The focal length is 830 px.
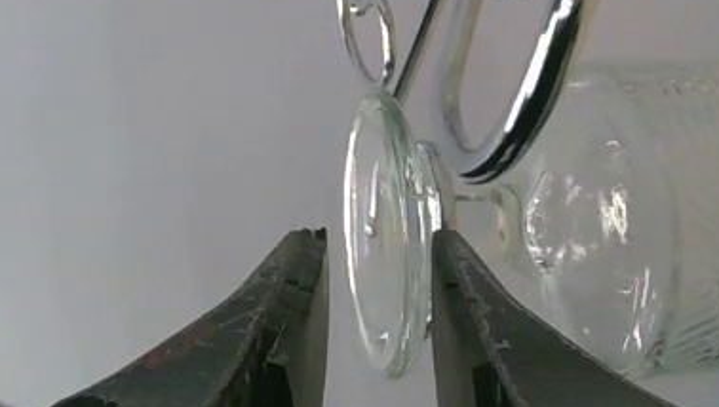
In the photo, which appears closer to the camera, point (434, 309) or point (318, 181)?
point (434, 309)

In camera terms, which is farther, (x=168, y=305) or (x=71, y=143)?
(x=168, y=305)

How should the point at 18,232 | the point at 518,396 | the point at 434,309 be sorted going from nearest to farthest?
the point at 518,396, the point at 434,309, the point at 18,232

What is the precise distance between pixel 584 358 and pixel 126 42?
44.9 cm

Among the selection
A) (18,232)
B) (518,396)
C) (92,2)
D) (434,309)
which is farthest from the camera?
(18,232)

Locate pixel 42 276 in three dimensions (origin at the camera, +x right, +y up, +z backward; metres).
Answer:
(-0.198, -0.045, -0.531)

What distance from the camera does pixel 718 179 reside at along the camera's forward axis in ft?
0.50

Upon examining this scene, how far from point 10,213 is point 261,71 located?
0.18 metres

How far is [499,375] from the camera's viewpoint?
8.4cm

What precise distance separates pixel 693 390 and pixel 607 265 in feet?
1.73

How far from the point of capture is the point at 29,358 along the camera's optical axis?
21.57 inches

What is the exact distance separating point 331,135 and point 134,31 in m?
0.14

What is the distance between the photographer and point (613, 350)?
166 millimetres

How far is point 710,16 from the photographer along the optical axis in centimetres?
53.2

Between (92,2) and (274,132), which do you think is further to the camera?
(274,132)

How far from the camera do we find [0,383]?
0.55 metres

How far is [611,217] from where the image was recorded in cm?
16.1

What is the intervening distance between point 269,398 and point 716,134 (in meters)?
0.11

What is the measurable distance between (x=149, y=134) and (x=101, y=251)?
0.08m

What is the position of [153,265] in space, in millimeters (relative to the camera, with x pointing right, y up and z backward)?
(-131, -38, -539)

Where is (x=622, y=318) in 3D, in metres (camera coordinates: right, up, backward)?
(0.052, -0.022, -0.162)

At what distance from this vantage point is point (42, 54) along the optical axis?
487 mm

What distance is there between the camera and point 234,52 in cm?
50.1
